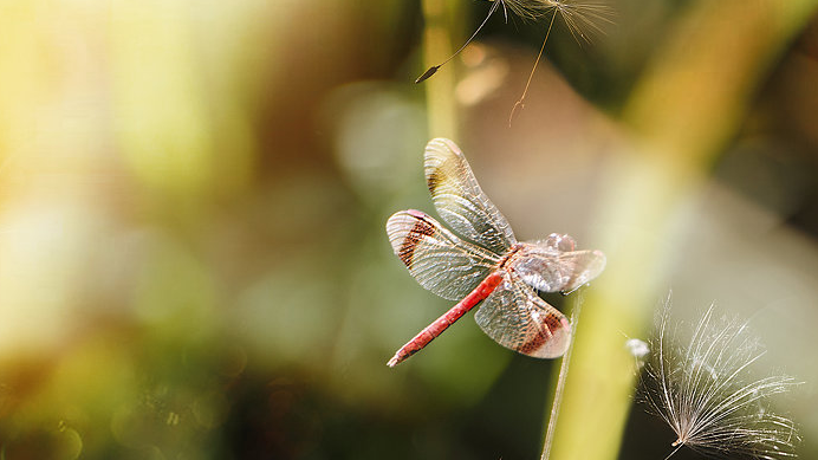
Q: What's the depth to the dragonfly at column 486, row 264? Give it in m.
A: 0.145 m
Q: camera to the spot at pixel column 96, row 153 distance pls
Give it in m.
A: 0.149 m
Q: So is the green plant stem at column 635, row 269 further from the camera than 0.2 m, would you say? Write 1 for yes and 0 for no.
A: 0
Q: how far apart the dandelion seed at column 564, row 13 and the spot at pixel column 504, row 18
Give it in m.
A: 0.010 m
